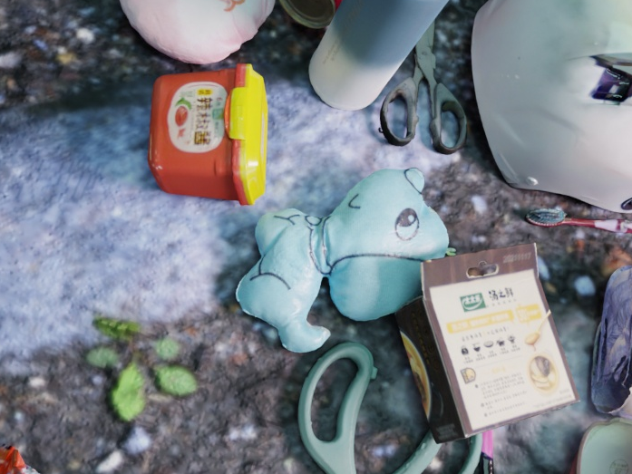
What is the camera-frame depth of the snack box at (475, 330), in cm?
61.7
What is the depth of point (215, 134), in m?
0.567
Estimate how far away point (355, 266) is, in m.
0.598
